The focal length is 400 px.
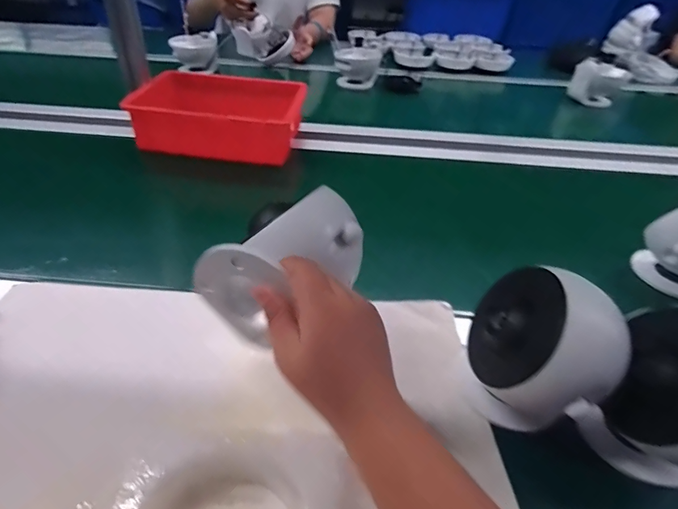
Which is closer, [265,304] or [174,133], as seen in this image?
[265,304]

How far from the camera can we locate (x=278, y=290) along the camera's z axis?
26.5cm

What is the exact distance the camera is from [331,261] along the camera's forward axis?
305 millimetres

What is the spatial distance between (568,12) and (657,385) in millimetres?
2442

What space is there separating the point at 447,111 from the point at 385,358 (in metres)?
1.14

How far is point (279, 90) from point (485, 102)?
0.74m

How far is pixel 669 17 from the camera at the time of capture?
1.52 meters

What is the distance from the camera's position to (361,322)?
268 mm

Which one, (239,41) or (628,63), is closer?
(239,41)

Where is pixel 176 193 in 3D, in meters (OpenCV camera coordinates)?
(-0.311, -0.115, 0.743)

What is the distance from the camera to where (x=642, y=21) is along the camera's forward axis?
125.1 cm

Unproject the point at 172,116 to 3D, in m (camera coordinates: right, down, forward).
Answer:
(-0.282, -0.232, 0.657)

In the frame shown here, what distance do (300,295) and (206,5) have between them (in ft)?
3.62

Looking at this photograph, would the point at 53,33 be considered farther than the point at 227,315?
Yes

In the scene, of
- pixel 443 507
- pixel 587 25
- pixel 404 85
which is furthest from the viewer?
pixel 587 25

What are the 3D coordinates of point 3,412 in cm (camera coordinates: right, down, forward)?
(-30.9, 14.5, 34.2)

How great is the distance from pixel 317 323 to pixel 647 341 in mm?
266

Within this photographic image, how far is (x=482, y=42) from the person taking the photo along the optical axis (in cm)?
138.4

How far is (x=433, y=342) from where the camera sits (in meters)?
0.44

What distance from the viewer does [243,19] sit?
109.6cm

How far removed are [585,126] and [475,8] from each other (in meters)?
1.48

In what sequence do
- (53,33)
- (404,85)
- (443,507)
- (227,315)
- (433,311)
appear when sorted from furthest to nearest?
1. (53,33)
2. (404,85)
3. (433,311)
4. (227,315)
5. (443,507)

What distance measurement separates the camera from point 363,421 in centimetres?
26.8
